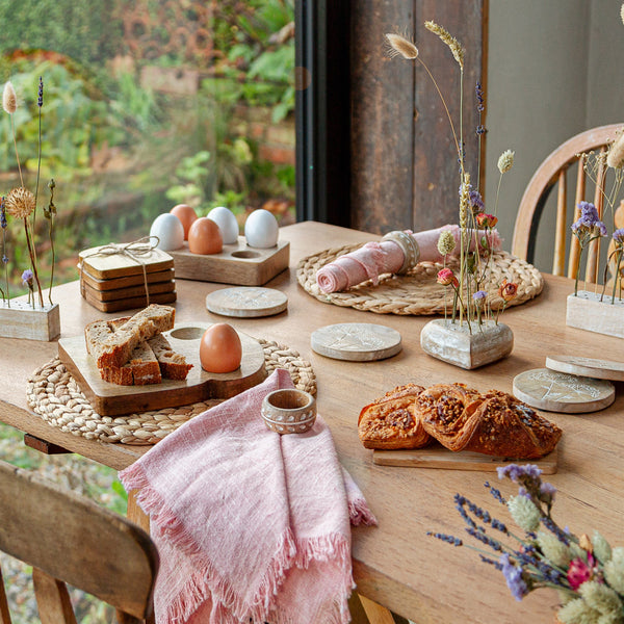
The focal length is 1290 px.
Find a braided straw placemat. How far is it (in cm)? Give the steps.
Pixel: (135, 426)
Edge pixels: (35, 412), (314, 379)
Size in pixels = sqrt((314 - 35)^2 + (412 - 379)^2) = 281 px
Real size ≈ 29.8 cm
Depth = focal length * real size / size in pixels = 1290 * 29.8 / 281 = 136.8 cm
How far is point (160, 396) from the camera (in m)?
1.372
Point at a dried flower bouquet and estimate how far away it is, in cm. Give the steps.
Pixel: (473, 274)
Edge pixels: (442, 27), (479, 364)
Size in pixels = sqrt((479 - 442)^2 + (364 - 27)^2) = 339 px
Real size ≈ 39.0 cm
Depth = focal length * real size / size in pixels = 1290 * 39.0 / 339 = 148.4 cm
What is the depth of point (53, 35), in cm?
219.0
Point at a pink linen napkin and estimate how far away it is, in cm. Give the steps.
Pixel: (249, 519)
Edge pixels: (188, 421), (311, 621)
Size in pixels = sqrt((311 - 188)^2 + (621 - 421)^2) = 235 px
Real size ≈ 21.5 cm
Depth = focal length * real size / size in pixels = 1290 * 21.5 / 235 = 118.0 cm
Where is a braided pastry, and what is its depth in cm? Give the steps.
Pixel: (485, 422)
Edge pixels: (416, 404), (557, 441)
Size in pixels = sqrt((557 - 416)^2 + (441 - 404)^2) = 146 px
Real size ≈ 14.3 cm
Depth = focal length * real size / size in pixels = 1290 * 14.3 / 146 = 126.3 cm
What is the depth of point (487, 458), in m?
1.260
